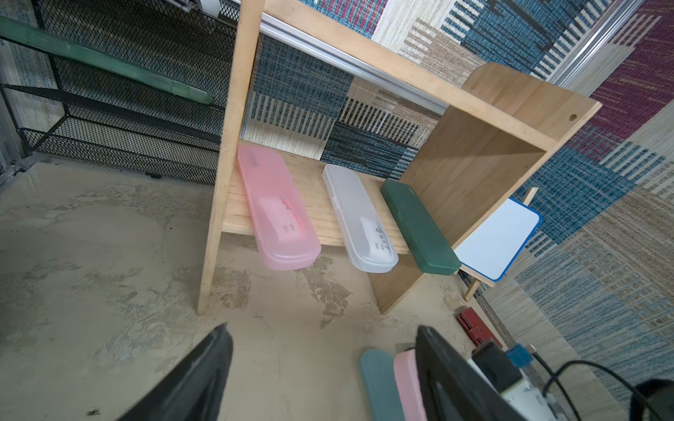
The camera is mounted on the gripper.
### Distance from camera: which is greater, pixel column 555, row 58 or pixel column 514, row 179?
pixel column 555, row 58

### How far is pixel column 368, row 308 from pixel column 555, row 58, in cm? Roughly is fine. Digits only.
79

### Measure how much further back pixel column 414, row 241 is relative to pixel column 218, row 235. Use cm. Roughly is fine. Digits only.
9

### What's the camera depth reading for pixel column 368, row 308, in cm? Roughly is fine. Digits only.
54

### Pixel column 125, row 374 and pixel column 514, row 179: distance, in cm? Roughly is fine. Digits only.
59

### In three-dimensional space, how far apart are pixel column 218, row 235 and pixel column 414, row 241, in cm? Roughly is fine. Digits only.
29

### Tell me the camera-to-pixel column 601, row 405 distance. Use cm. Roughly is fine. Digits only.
52

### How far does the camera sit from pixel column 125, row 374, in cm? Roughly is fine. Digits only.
31

